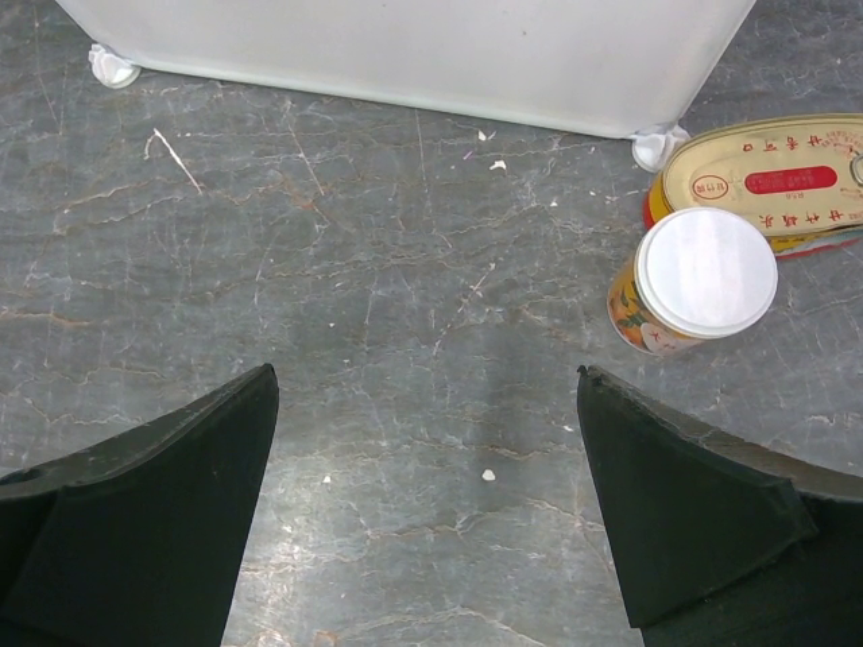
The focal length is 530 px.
- forward gap from the fingertips along the approach axis to the oval gold tin at 776,175: 0.173 m
- depth to the small white-topped can at 707,278: 0.254 m
- the oval gold tin at 776,175 side-to-side offset from the jaws: 0.200 m to the right
- the small white-topped can at 707,278 L/R of the jaws: right
